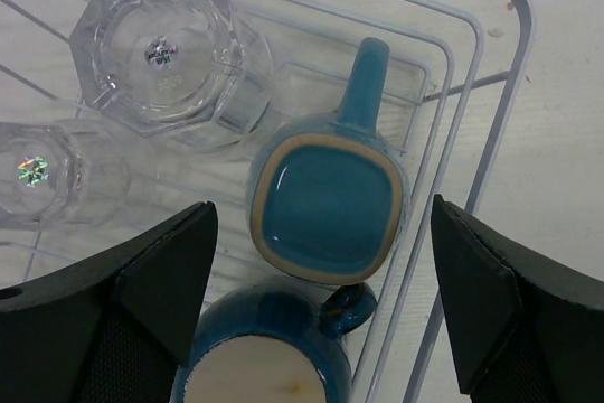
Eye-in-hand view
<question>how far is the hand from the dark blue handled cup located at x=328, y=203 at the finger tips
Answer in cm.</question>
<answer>About 1.1 centimeters straight-line.</answer>
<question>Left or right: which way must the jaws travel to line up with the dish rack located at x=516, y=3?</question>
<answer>From what I can see, right.</answer>
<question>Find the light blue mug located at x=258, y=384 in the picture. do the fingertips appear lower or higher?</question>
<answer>In the picture, the fingertips appear higher than the light blue mug located at x=258, y=384.</answer>
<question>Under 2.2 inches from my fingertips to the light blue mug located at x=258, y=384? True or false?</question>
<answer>False.</answer>
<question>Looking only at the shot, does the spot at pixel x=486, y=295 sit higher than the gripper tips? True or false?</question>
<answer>False.</answer>
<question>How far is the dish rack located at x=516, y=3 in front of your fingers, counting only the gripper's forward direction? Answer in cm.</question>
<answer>It's 16.9 centimeters.</answer>
